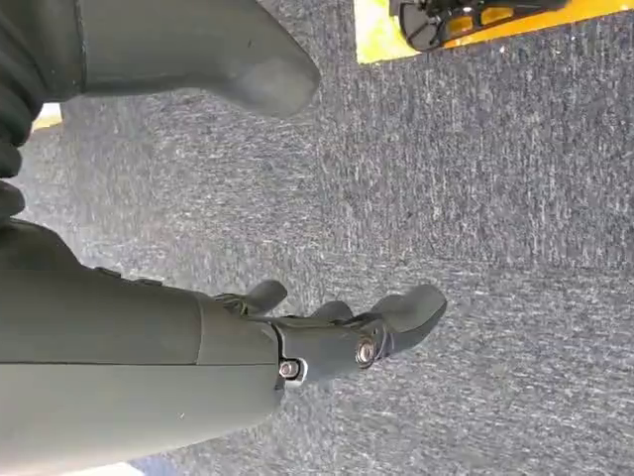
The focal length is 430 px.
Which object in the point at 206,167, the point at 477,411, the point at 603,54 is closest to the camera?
the point at 603,54

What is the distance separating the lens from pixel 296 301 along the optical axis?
82.8 cm

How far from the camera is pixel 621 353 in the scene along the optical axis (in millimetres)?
521

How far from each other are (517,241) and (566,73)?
0.699 feet

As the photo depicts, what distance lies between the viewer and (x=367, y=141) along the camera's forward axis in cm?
67.7

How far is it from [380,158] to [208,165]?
405 millimetres

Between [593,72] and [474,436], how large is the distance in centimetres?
53.5

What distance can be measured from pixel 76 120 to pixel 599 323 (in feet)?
4.217

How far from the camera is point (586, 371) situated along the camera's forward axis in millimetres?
547

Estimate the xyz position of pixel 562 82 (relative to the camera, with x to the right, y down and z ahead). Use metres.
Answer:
(0.294, -0.186, 0.504)

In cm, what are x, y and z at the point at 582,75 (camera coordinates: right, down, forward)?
(31.0, -18.9, 48.9)

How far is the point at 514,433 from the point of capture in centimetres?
61.9

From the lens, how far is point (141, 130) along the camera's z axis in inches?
40.19

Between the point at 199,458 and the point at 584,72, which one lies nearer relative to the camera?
the point at 584,72

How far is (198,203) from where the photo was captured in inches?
37.31

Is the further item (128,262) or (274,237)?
(128,262)

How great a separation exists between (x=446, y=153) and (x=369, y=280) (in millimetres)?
244

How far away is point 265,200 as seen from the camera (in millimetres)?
828

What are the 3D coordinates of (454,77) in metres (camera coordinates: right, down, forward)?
(0.186, -0.218, 0.578)

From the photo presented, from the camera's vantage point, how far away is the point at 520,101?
1.754ft

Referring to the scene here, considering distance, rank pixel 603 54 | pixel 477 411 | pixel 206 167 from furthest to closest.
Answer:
1. pixel 206 167
2. pixel 477 411
3. pixel 603 54

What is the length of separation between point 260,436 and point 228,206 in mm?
520

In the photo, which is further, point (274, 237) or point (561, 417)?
point (274, 237)
